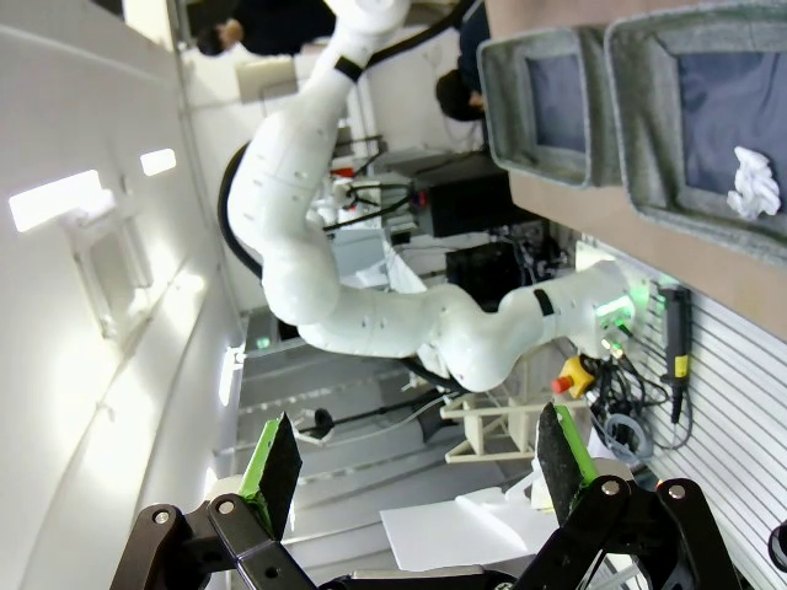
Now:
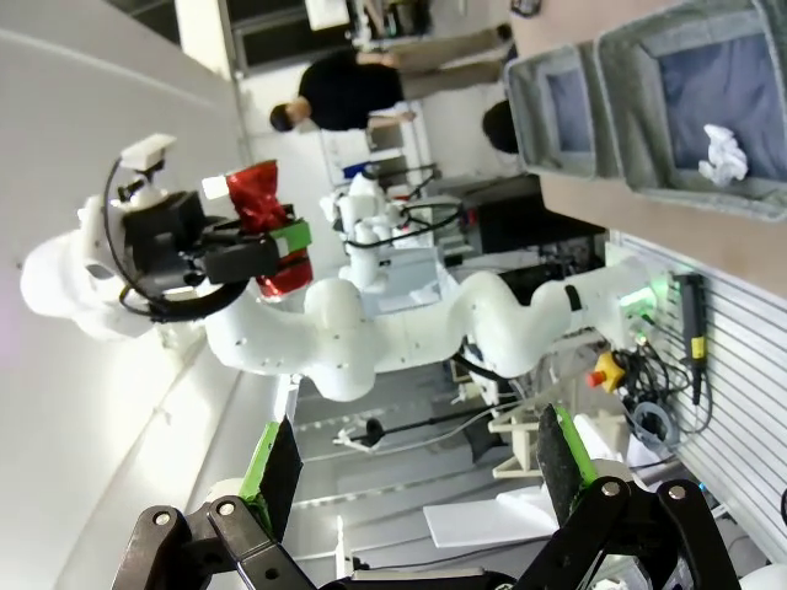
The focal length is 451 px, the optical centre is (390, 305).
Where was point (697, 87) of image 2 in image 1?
[725, 98]
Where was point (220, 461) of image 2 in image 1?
[167, 452]
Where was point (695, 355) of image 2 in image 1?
[678, 374]
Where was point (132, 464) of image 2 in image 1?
[78, 465]
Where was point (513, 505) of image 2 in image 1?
[474, 511]
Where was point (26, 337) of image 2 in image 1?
out of view
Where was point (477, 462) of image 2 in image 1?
[428, 442]
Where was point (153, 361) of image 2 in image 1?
[93, 352]
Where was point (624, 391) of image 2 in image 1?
[592, 397]
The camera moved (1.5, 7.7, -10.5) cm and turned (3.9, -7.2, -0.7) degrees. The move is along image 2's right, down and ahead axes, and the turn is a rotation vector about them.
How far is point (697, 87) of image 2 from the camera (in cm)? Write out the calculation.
Match in image 1: (725, 98)
Lens distortion: too large to triangulate
Estimated depth ~ 40.5 cm
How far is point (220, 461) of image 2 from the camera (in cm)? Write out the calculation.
Match in image 1: (167, 452)
Lens distortion: too large to triangulate
Estimated depth ~ 307.4 cm
